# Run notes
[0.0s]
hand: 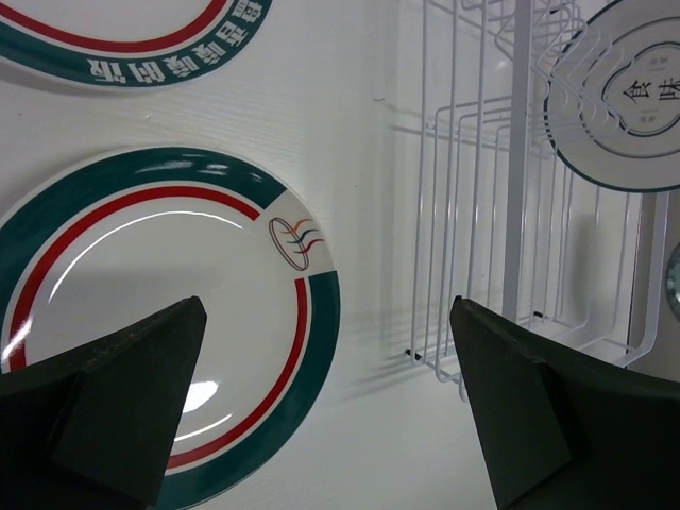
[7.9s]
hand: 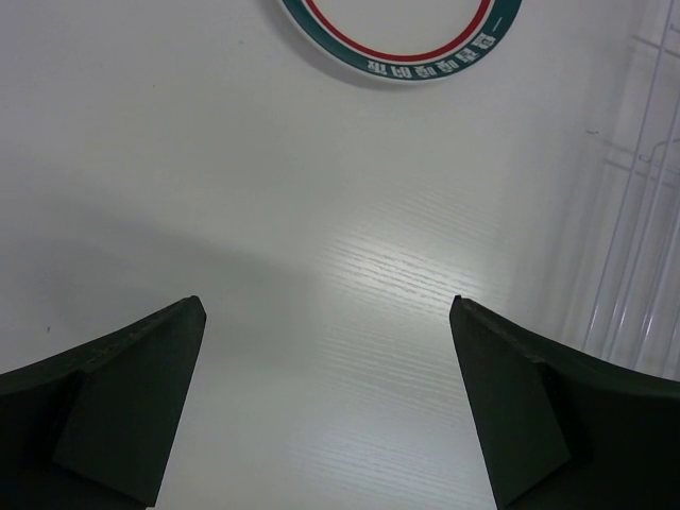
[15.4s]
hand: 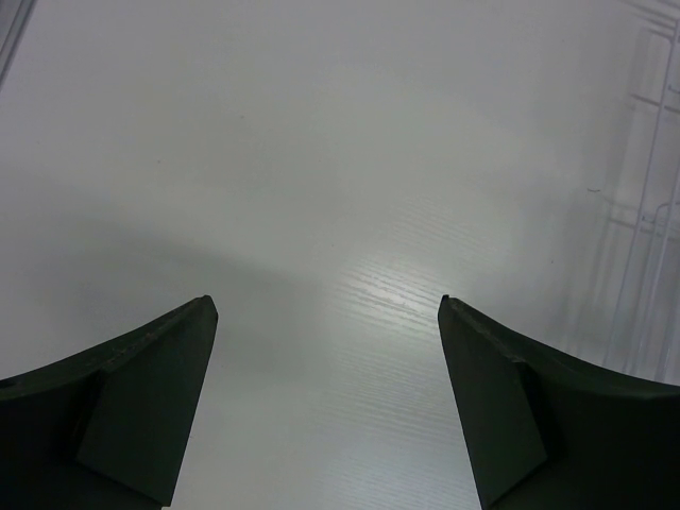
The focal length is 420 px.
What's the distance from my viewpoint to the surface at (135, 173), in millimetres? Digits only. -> 293
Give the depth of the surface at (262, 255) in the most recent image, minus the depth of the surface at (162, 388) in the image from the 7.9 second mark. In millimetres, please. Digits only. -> 187
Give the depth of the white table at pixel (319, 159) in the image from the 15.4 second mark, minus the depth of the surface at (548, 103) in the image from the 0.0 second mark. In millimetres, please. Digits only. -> -154
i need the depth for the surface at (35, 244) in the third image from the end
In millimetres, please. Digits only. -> 184
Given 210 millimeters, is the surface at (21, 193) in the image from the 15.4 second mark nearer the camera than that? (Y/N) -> N
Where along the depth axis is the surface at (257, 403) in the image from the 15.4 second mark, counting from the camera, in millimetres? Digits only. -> 295
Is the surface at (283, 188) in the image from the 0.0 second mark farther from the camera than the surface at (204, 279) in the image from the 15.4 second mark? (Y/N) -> N
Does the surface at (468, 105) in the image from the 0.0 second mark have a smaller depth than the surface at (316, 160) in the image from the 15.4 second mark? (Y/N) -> N
